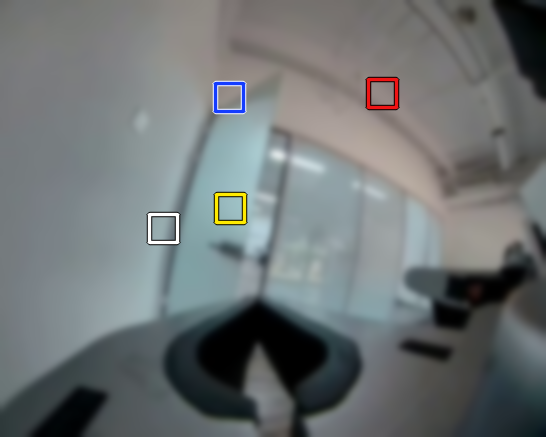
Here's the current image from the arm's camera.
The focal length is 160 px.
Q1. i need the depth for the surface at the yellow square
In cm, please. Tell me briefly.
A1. It's roughly 88.9 centimetres from the lens.

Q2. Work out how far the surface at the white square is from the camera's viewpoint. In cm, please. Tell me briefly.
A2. 110.4 centimetres.

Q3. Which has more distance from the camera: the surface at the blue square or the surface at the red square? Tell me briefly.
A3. The farther one is the surface at the red square.

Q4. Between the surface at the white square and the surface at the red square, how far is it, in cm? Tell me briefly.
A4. Roughly 323.4 centimetres.

